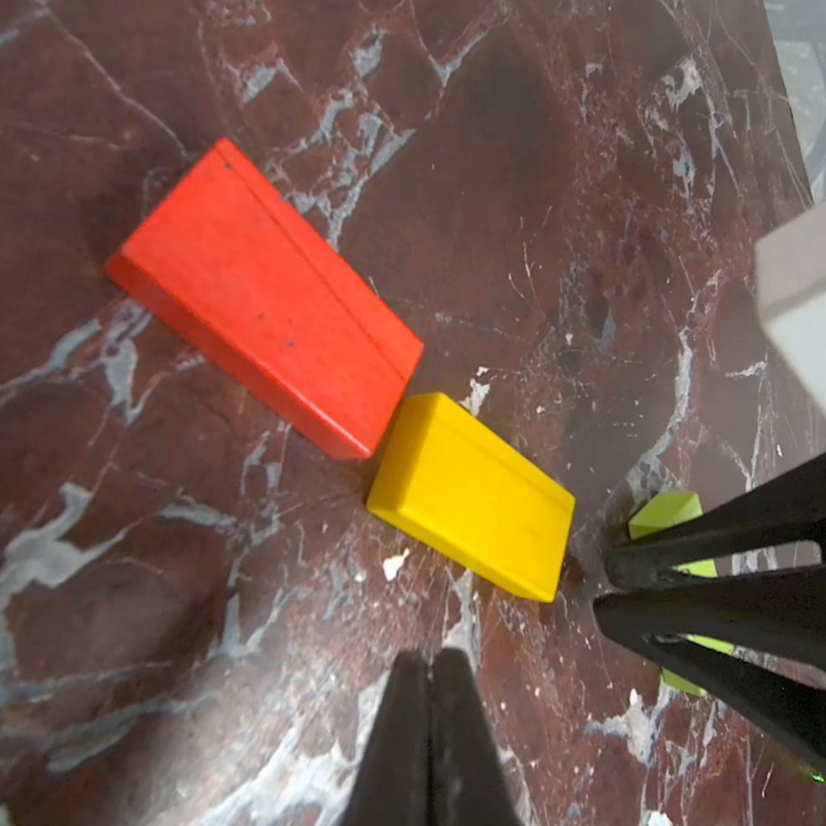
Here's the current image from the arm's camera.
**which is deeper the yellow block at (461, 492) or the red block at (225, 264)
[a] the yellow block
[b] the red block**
a

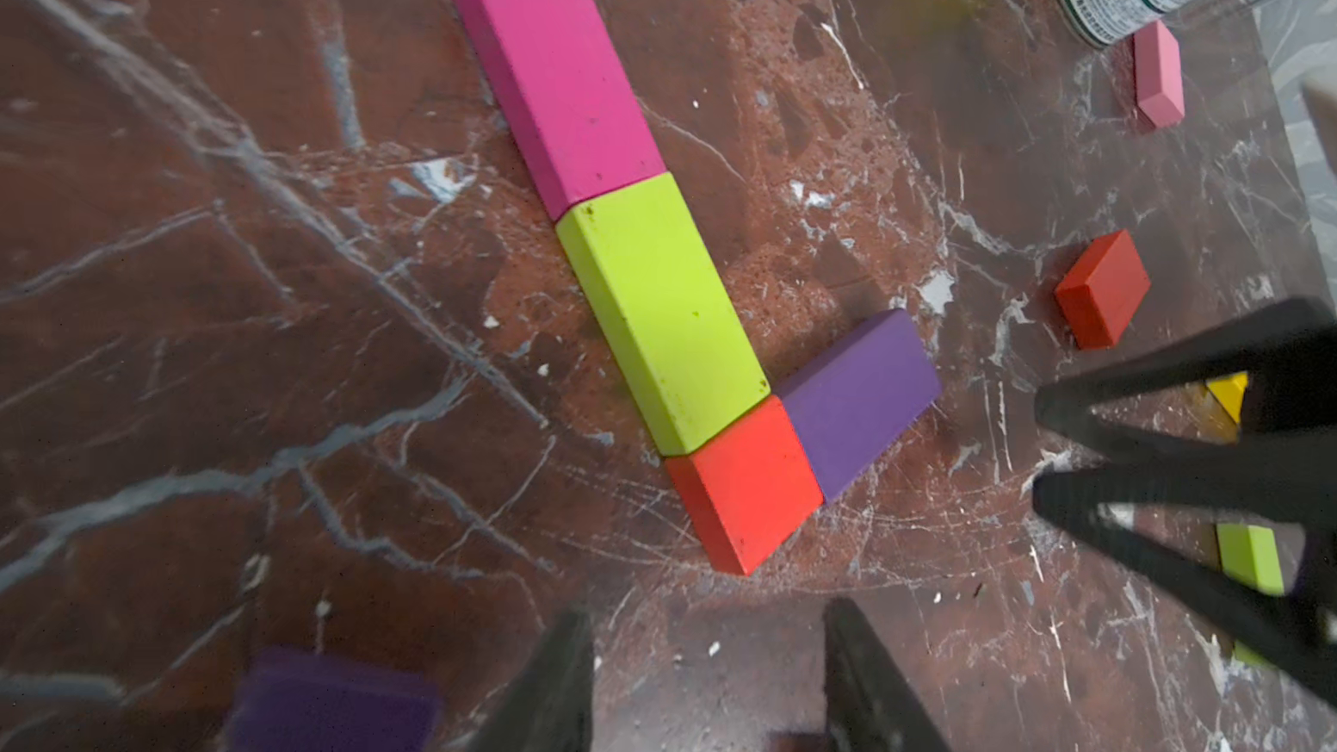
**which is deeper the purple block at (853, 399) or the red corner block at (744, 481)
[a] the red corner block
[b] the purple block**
b

